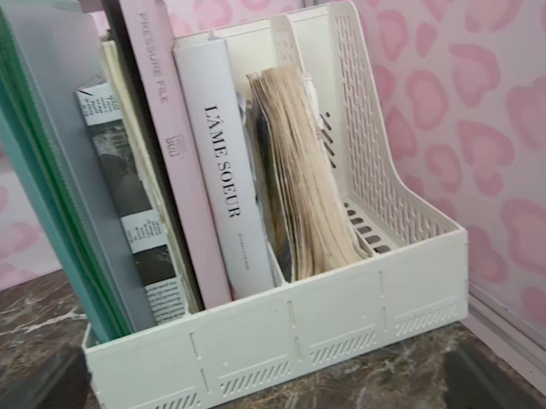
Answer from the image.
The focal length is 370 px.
* **the point at [283, 399]–the point at [61, 131] distance (centimeters):** 26.1
* **the point at [504, 276] z distance from camera (centimeters):** 42.6
* **the point at [179, 333] camera depth (centimeters):** 29.7
* **the point at [283, 399] z distance from camera (centimeters):** 32.9
* **camera-to-point at [389, 368] distance (centimeters):** 33.6
* **depth order the point at [61, 131] vs the point at [507, 187] - farther:** point at [507, 187]
* **the point at [226, 78] observed depth (centimeters):** 28.9
